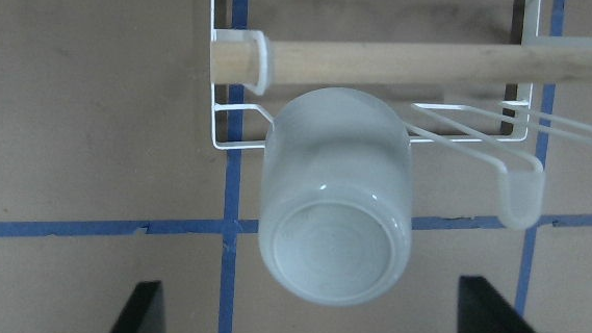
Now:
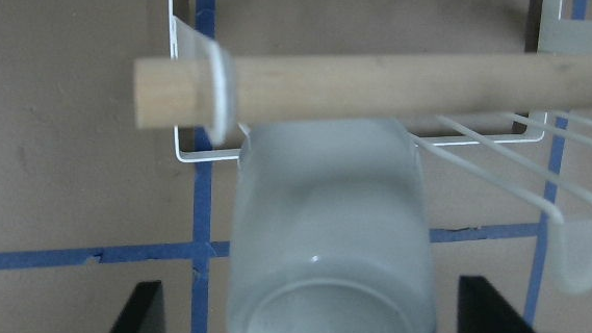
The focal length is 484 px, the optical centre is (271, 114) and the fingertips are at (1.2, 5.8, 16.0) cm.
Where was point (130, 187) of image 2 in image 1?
[174, 170]
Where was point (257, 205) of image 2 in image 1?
[282, 157]
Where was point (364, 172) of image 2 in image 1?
[361, 135]
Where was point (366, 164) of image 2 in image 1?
[362, 131]
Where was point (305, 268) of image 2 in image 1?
[316, 193]
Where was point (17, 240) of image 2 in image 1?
[80, 212]
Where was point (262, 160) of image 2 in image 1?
[285, 130]
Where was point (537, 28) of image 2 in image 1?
[519, 43]
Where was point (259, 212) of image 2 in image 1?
[284, 161]
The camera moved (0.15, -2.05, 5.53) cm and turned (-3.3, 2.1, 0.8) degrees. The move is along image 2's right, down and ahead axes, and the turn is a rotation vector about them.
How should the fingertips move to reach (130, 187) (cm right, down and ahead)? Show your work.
In image 1: (174, 170)
Lens distortion: small
With the camera's turn undone = (174, 170) rotated by (3.3, -2.1, -0.8) degrees = (157, 144)
Parallax in y = 144 - 187 = -43 px
Pixels from centre = 144 - 114 = 30 px
Depth = (focal length × move down - pixels from centre × move ahead) / parallax = (484 × (-2.05) - 30 × 5.53) / (-43) = (-992.2 - 165.9) / (-43) = -1158.1 / (-43) = 26.9 cm
Right of the camera = (x - centre x) × depth / focal length = (130 - 271) × 26.9 / 484 = -7.8 cm
Down from the camera = (y - centre y) × depth / focal length = (187 - 114) × 26.9 / 484 = 4.1 cm
From the fingertips = (right, down, depth) - fingertips = (-7.8, 4.1, 26.9) - (1.2, 5.8, 16.0) = (-9.0, -1.7, 10.9) cm
Would the fingertips close on that exact spot? no
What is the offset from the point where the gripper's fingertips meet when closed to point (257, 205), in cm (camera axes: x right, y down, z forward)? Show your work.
In image 1: (282, 157)
Lens distortion: small
With the camera's turn undone = (282, 157) rotated by (3.3, -2.1, -0.8) degrees = (265, 129)
Parallax in y = 129 - 205 = -76 px
Pixels from centre = 129 - 114 = 15 px
Depth = (focal length × move down - pixels from centre × move ahead) / parallax = (484 × (-2.05) - 15 × 5.53) / (-76) = (-992.2 - 82.95) / (-76) = -1075.15 / (-76) = 14.1 cm
Right of the camera = (x - centre x) × depth / focal length = (257 - 271) × 14.1 / 484 = -0.4 cm
Down from the camera = (y - centre y) × depth / focal length = (205 - 114) × 14.1 / 484 = 2.7 cm
From the fingertips = (right, down, depth) - fingertips = (-0.4, 2.7, 14.1) - (1.2, 5.8, 16.0) = (-1.6, -3.1, -1.9) cm
Would the fingertips close on that exact spot? no
